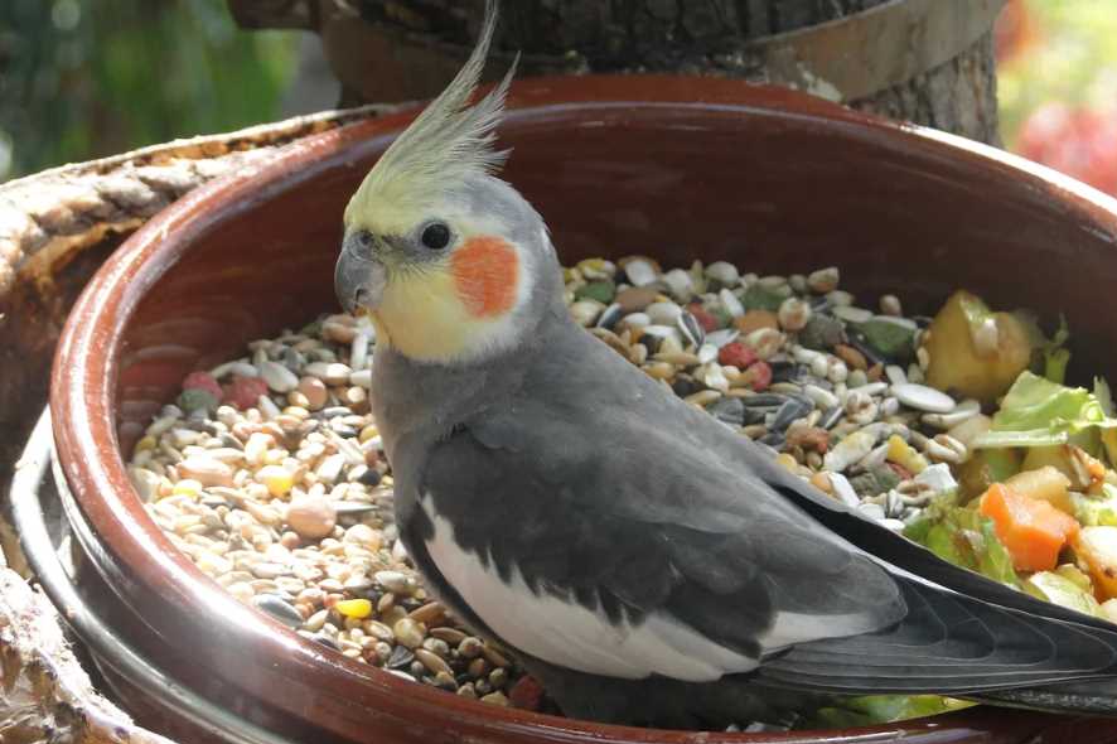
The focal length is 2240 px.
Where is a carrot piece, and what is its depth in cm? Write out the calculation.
Position in the image: (1028, 527)
Opposite edges: (985, 493), (1058, 551)
Apparent size = √((1058 − 985)² + (551 − 493)²) = 93 px
Actual size ≈ 2.2 cm
Depth = focal length × actual size / apparent size = 2240 × 2.2 / 93 = 53.0 cm
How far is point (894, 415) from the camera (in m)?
0.59
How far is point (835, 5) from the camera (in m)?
0.62
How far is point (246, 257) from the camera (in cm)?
58.0
